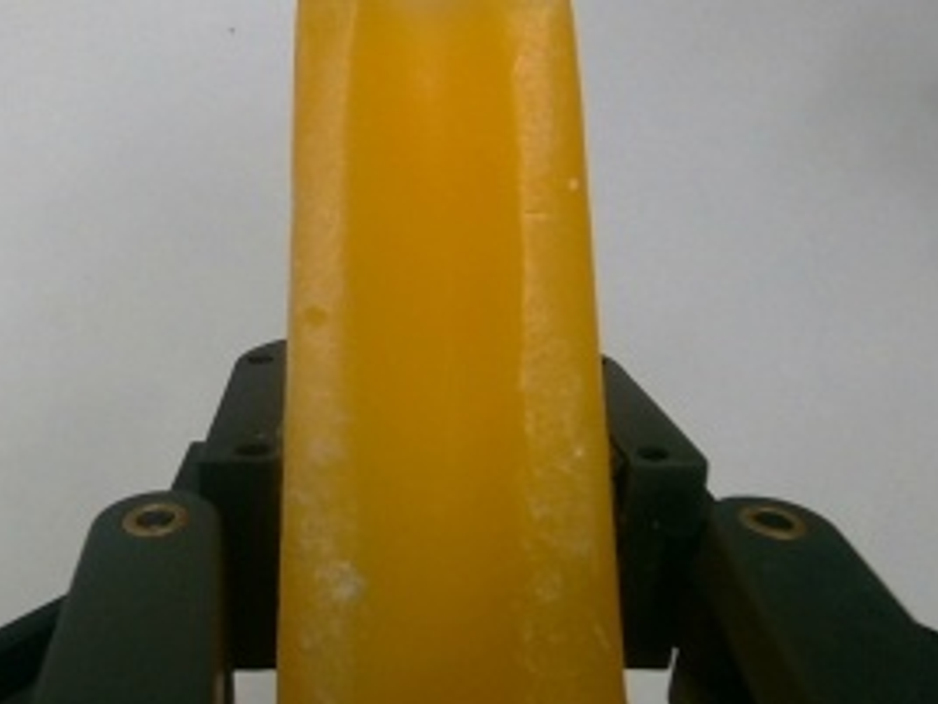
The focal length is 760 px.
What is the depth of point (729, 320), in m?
0.248
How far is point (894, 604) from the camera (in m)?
0.064
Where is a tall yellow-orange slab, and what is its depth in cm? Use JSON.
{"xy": [449, 653], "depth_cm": 7.0}
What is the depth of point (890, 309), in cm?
25.3
